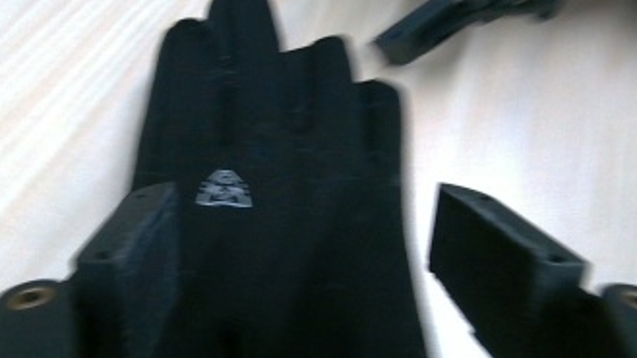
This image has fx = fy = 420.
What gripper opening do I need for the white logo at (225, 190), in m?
Around 0.019m across.
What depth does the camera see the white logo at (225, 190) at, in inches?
6.7in, roughly.
